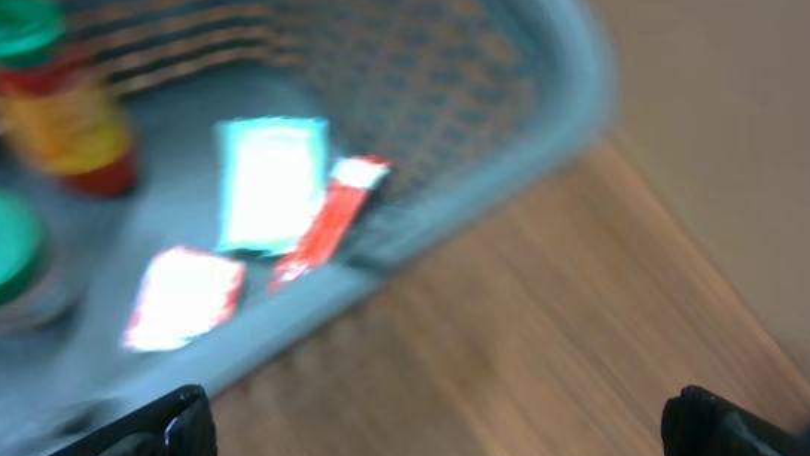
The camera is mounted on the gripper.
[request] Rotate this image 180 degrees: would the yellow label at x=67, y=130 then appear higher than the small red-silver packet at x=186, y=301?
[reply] no
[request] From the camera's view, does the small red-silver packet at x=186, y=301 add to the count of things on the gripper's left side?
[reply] yes
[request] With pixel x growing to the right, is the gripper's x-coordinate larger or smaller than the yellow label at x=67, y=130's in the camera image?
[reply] larger
